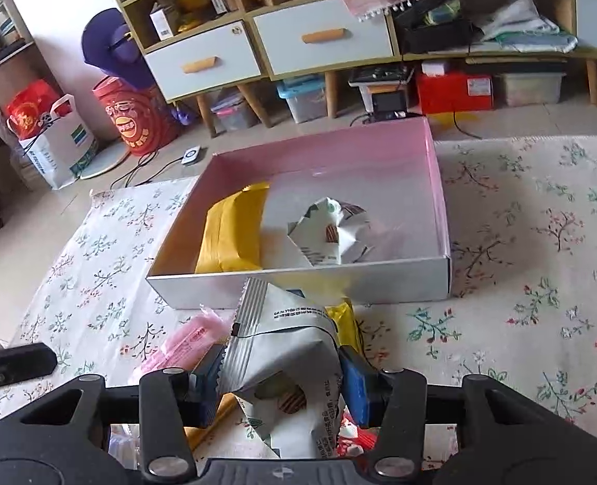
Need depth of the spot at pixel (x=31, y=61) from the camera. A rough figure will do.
around 143 centimetres
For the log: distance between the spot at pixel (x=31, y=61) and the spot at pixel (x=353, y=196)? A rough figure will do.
around 195 centimetres
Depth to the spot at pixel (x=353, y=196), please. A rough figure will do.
around 38 centimetres
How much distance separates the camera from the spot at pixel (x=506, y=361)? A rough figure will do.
around 22 centimetres
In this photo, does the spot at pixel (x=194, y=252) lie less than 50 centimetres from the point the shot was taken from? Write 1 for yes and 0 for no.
1
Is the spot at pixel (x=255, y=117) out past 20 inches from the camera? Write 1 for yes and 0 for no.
1
